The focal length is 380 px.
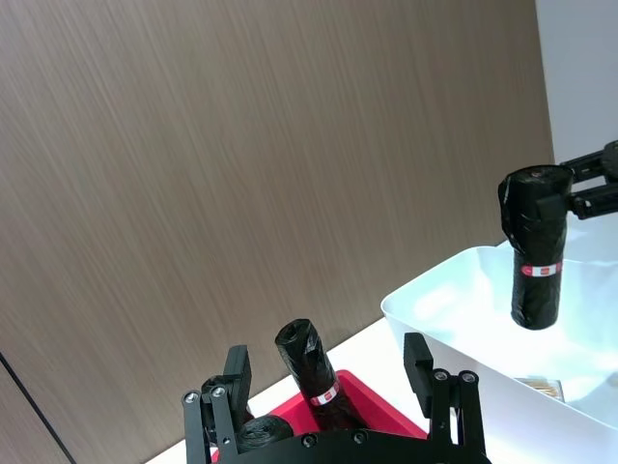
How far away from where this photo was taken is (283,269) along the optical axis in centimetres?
57.1

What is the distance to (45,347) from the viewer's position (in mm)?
445

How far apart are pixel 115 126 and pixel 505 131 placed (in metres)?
0.685

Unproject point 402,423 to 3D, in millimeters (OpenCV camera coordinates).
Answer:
(87, 186, 357)

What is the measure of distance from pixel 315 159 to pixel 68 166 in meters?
0.321

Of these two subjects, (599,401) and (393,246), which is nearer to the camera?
(599,401)

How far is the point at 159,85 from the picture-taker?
47.0cm

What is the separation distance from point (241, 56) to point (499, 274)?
462 millimetres

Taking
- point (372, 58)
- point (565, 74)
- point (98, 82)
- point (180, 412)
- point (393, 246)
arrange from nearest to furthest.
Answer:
point (98, 82)
point (180, 412)
point (372, 58)
point (393, 246)
point (565, 74)

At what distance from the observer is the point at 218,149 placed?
1.676 ft

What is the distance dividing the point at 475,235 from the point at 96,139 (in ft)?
2.154

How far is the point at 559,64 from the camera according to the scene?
0.737 meters

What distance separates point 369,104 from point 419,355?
19.82 inches

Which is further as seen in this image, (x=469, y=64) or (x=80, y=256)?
(x=469, y=64)

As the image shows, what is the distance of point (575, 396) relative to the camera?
15.65 inches

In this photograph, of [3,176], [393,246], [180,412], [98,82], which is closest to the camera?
[3,176]

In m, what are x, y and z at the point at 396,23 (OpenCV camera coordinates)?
(0.138, -0.326, 0.607)

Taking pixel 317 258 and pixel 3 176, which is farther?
pixel 317 258

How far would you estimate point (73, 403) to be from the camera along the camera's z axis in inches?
18.24

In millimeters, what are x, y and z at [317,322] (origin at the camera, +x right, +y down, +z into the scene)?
(11, 152, 608)

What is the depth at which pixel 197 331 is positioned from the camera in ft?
1.717

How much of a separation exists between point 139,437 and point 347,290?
360mm

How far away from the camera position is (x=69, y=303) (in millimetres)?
451
